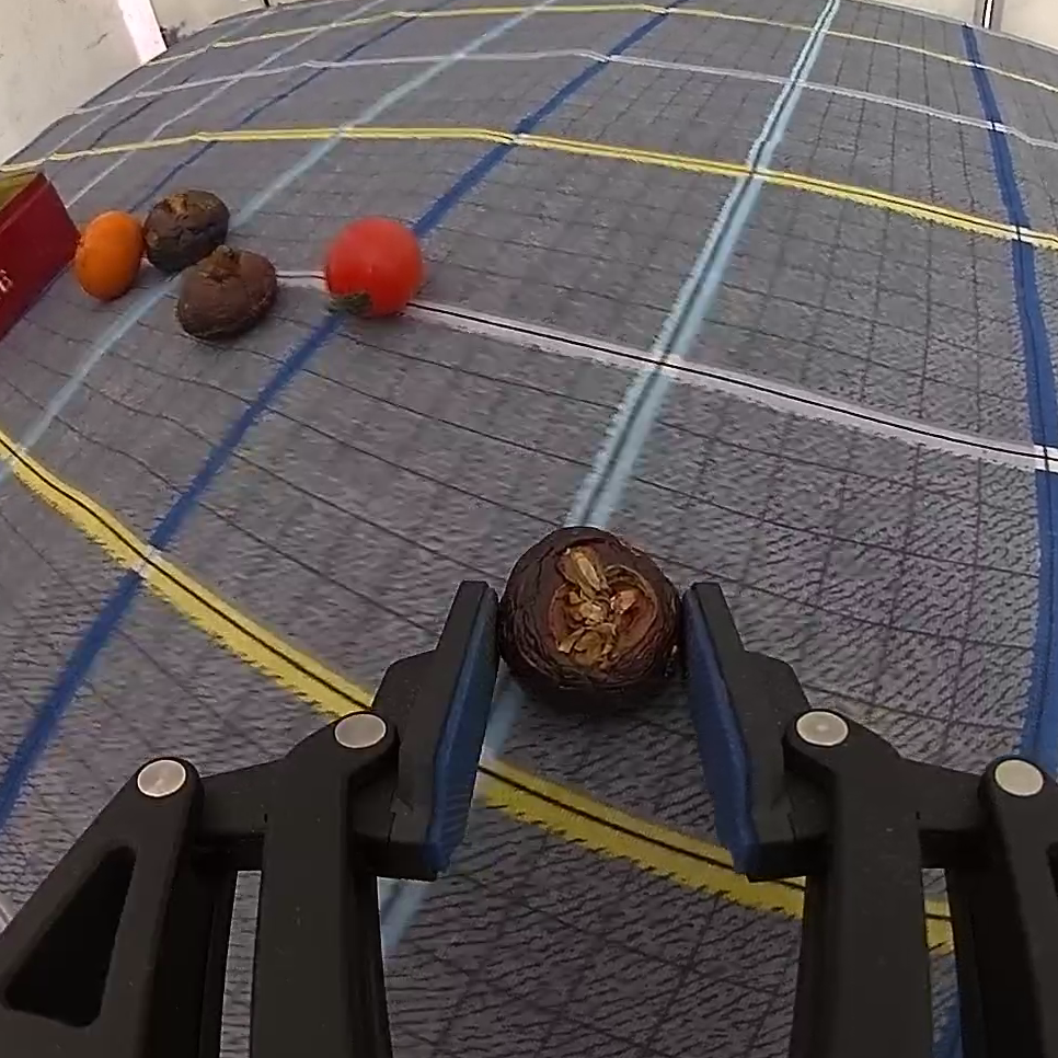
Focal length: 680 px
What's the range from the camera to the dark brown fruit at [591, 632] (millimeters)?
102
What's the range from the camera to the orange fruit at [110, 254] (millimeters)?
219
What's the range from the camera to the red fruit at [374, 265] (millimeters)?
185
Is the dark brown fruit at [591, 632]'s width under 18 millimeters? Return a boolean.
False
